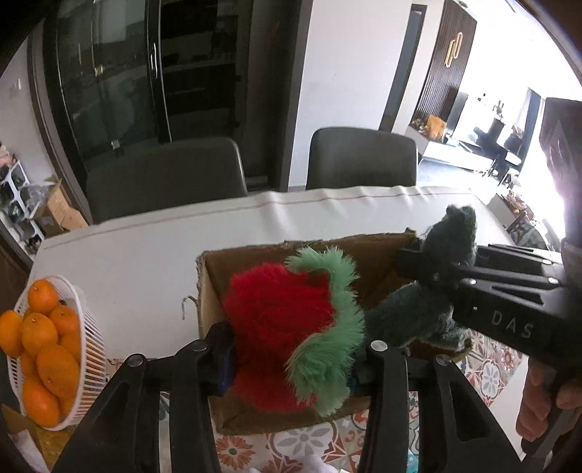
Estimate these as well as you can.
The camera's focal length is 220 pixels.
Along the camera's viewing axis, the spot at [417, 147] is 206.8 cm out.
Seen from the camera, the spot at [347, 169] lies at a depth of 53.0 cm.
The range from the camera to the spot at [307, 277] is 10.2 cm.
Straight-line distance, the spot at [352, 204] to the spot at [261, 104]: 112.5 cm.
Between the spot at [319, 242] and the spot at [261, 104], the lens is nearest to the spot at [319, 242].
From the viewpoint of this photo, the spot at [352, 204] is 48.0 cm away.
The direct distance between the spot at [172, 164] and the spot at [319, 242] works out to 35.3 cm.
